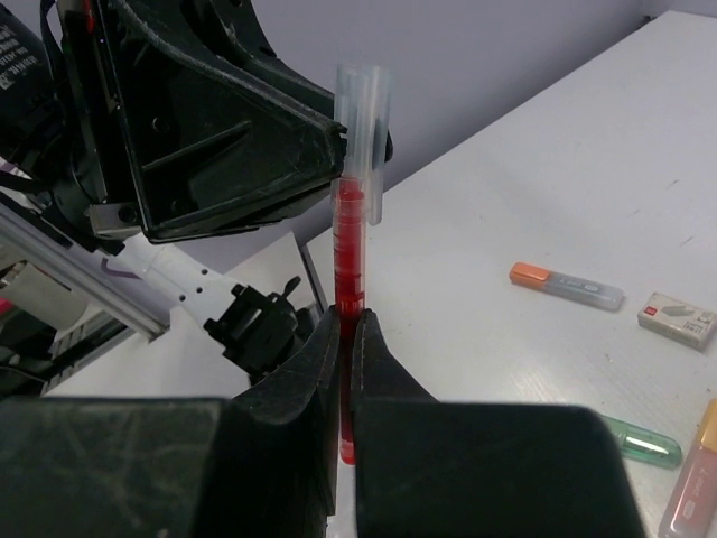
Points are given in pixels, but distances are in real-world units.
* **distance between point 677,443 and point 102,59:** 0.443 m
* **less depth (point 696,189 vs point 101,395):** point 696,189
* **point 677,443 range from camera:** 0.342 m
